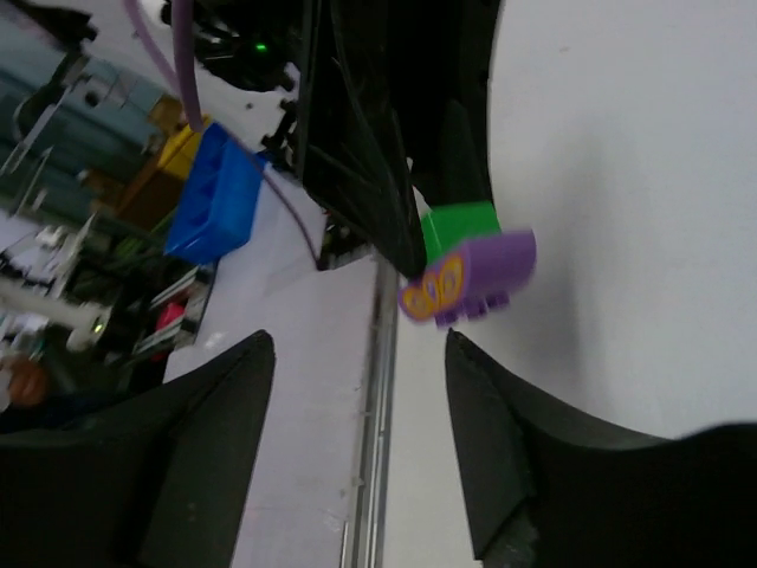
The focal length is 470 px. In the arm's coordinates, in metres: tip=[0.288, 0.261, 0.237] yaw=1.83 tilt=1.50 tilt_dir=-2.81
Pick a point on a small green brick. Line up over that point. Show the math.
Small green brick: pixel (447, 225)
Where the gripper would land: (617, 461)
Offset right in the picture: about 0.021 m (measured parallel to the ground, though from here the point appears left of the landing spot)
Offset up in the picture: about 0.053 m
Picture right, in the arm's axes = (cos(yaw), sin(yaw)) = (cos(1.83), sin(1.83)) = (-0.256, 0.967)
Picture up, in the arm's axes = (-sin(yaw), cos(yaw)) = (-0.967, -0.256)
Move = offset right * picture right + offset up * picture up = 0.021 * (-0.256, 0.967) + 0.053 * (-0.967, -0.256) = (-0.057, 0.007) m
Goal = tip + move = (0.288, 0.261) + (-0.057, 0.007) = (0.231, 0.268) m
Distance to move = sqrt((-0.057)^2 + 0.007^2) = 0.057 m
Lined up to begin with (within 0.02 m)? 0.057 >= 0.02, so no
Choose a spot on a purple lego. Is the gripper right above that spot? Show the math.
Purple lego: pixel (471, 283)
Where the gripper would land: (617, 461)
Offset right in the picture: about 0.026 m (measured parallel to the ground, though from here the point appears left of the landing spot)
Offset up in the picture: about 0.025 m
Picture right, in the arm's axes = (cos(yaw), sin(yaw)) = (cos(1.83), sin(1.83)) = (-0.256, 0.967)
Picture up, in the arm's axes = (-sin(yaw), cos(yaw)) = (-0.967, -0.256)
Move = offset right * picture right + offset up * picture up = 0.026 * (-0.256, 0.967) + 0.025 * (-0.967, -0.256) = (-0.031, 0.019) m
Goal = tip + move = (0.288, 0.261) + (-0.031, 0.019) = (0.257, 0.280) m
Distance to move = sqrt((-0.031)^2 + 0.019^2) = 0.036 m
Lined up (within 0.02 m)? 0.036 >= 0.02, so no
